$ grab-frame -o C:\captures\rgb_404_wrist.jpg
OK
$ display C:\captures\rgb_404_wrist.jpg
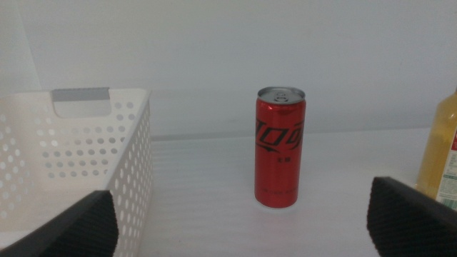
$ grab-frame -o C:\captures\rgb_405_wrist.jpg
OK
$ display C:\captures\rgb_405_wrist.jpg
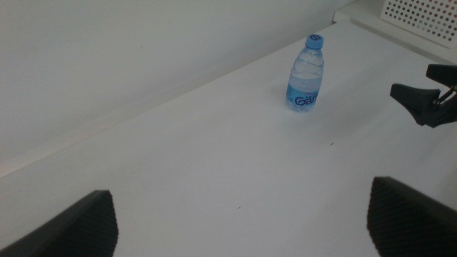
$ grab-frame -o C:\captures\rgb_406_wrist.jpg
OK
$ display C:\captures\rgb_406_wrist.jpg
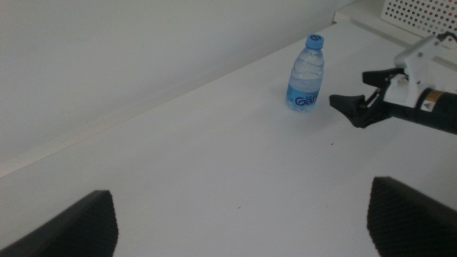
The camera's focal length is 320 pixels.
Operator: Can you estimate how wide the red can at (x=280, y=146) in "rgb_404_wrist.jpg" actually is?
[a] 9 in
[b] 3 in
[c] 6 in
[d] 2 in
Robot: d
